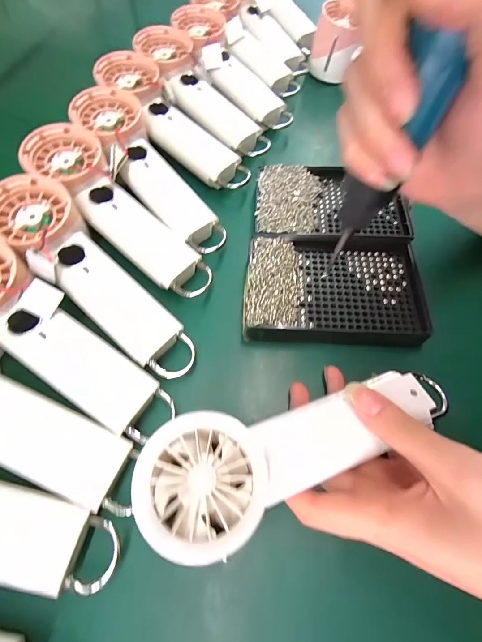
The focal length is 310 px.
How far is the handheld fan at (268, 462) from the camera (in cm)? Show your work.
Endpoints: (157, 553), (423, 376)
Actual span ≈ 17.5 cm
Span in pixels = √((423 − 157)² + (553 − 376)²) = 320 px
Distance = focal length × actual span / span in pixels = 310 × 17.5 / 320 = 17.0 cm
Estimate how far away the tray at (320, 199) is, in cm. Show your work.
Endpoints: (255, 201), (408, 208)
Actual span ≈ 13.9 cm
Span in pixels = √((408 − 255)² + (208 − 201)²) = 153 px
Distance = focal length × actual span / span in pixels = 310 × 13.9 / 153 = 28.2 cm
